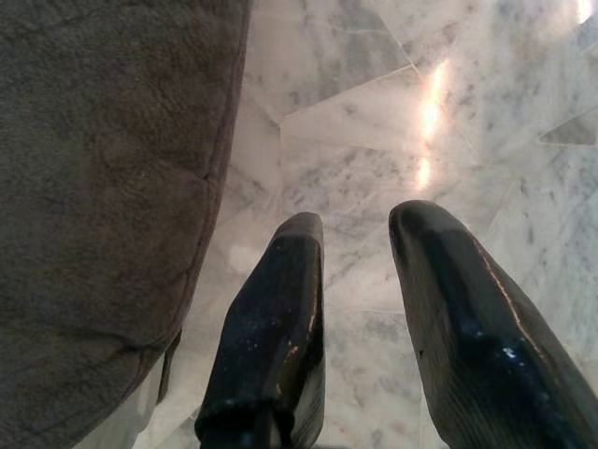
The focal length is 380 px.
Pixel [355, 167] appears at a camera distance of 66.3 centimeters.
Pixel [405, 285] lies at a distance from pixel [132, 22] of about 12.8 centimeters.
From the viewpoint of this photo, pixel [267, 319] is 6.1 centimeters away.
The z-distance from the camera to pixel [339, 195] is 65.7 centimeters.
